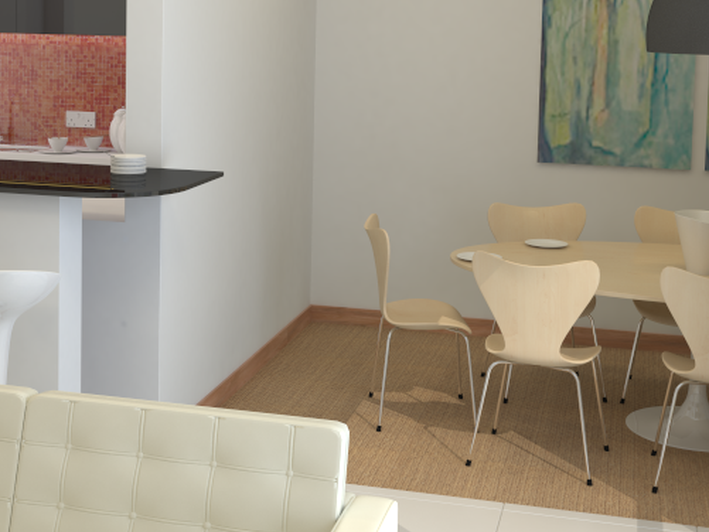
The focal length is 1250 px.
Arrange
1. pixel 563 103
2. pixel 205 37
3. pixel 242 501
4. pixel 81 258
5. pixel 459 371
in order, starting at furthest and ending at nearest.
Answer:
pixel 563 103
pixel 459 371
pixel 205 37
pixel 81 258
pixel 242 501

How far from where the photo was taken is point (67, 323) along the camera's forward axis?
15.2ft

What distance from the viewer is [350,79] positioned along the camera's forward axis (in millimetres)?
7314

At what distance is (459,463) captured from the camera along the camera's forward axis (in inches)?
212

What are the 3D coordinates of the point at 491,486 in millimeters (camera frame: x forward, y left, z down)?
(5151, -538, 859)

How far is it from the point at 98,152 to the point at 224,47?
207cm

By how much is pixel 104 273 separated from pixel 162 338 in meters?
0.36

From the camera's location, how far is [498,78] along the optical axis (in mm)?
7123

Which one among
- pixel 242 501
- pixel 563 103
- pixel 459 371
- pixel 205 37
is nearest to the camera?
pixel 242 501

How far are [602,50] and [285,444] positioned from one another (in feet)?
15.1

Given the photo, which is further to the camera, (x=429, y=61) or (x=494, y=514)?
(x=429, y=61)

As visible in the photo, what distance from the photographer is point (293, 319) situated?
23.8 feet

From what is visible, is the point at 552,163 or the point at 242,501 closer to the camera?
the point at 242,501

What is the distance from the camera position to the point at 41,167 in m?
4.95

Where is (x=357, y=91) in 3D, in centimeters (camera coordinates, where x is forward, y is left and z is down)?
(732, -2, -102)

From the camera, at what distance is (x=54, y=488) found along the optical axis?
301 cm

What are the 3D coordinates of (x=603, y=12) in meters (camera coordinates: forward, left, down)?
(6.91, -1.38, -1.41)

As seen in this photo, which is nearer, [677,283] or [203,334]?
[677,283]

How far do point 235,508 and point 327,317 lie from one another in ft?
15.4

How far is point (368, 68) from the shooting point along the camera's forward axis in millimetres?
7276

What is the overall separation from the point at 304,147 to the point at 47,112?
1759mm

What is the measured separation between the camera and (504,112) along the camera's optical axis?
715cm

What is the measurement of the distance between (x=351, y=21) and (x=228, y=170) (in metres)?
1.78
